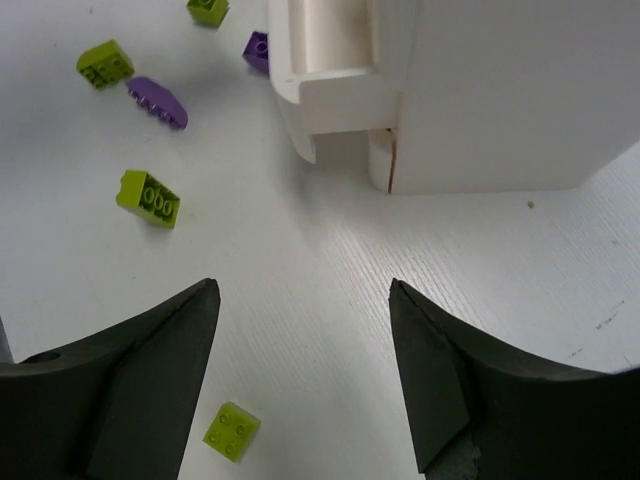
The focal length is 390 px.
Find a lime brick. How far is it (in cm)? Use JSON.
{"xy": [103, 64], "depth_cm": 40.4}
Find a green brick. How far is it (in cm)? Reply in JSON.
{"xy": [143, 195], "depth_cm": 32.5}
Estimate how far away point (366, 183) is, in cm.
36.5
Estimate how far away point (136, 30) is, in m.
0.444
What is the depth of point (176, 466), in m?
0.110
